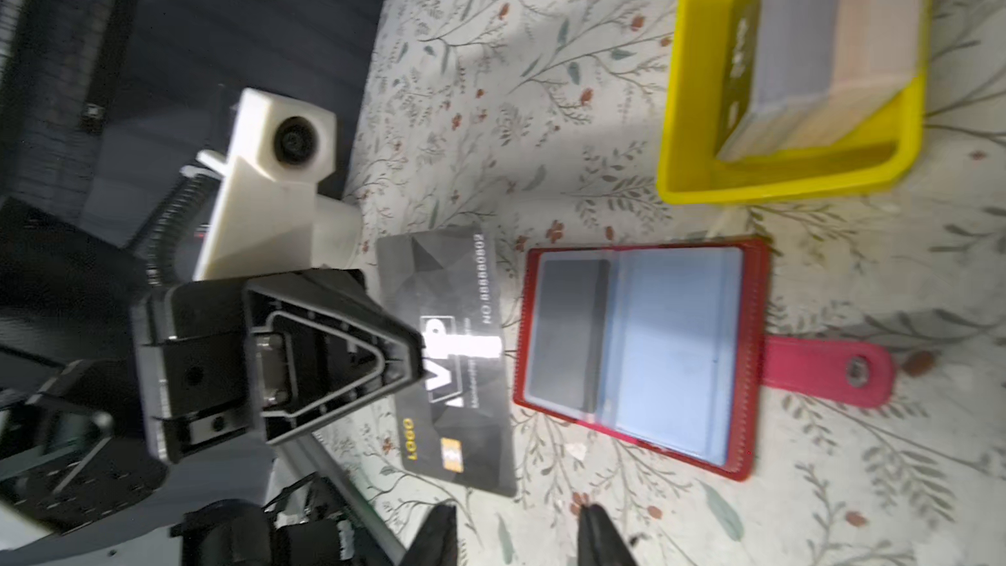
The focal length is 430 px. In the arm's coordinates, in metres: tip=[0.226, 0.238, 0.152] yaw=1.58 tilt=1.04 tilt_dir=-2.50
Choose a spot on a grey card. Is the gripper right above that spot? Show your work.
Grey card: at (571, 332)
Going straight down, the gripper lands at: (755, 481)
Offset right in the picture ≈ -0.093 m
Offset up in the picture ≈ 0.074 m
Picture right, in the arm's axes = (cos(yaw), sin(yaw)) = (cos(1.58), sin(1.58)) = (-0.009, 1.000)
Picture up, in the arm's axes = (-sin(yaw), cos(yaw)) = (-1.000, -0.009)
Move = offset right * picture right + offset up * picture up = -0.093 * (-0.009, 1.000) + 0.074 * (-1.000, -0.009) = (-0.073, -0.094) m
New position = tip + move = (0.226, 0.238) + (-0.073, -0.094) = (0.153, 0.144) m
Length of the move = sqrt((-0.073)^2 + (-0.094)^2) = 0.119 m
Lined up (within 0.02 m)? 0.119 >= 0.02, so no
